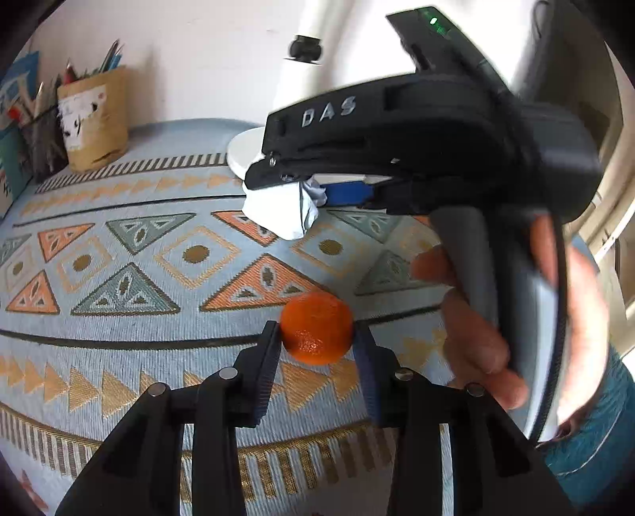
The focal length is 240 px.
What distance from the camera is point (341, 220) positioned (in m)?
0.210

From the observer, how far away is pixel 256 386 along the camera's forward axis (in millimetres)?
74

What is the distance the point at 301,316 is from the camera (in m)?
0.109

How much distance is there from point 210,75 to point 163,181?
16.7 cm

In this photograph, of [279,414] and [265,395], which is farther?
[279,414]

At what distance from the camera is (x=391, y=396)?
0.070 m

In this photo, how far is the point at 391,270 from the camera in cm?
18.7

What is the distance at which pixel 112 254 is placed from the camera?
0.134 m

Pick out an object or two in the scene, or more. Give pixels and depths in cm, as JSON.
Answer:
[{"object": "patterned tablecloth", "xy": [119, 318], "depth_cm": 11.0}, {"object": "paper", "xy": [282, 210], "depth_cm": 16.1}, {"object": "small orange tangerine", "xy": [318, 334], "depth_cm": 10.6}]

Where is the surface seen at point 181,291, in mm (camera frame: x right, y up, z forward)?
(-82, -16, 133)

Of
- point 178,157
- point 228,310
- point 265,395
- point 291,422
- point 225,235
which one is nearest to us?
point 265,395

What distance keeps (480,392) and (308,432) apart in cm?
8.2

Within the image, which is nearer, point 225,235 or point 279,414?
point 279,414

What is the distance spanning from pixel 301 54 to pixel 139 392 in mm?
307

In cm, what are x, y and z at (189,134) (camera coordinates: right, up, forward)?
(-16.7, 17.4, 26.1)

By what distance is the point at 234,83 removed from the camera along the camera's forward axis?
0.795 feet

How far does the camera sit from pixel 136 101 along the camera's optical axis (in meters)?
0.207

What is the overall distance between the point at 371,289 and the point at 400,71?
338 millimetres
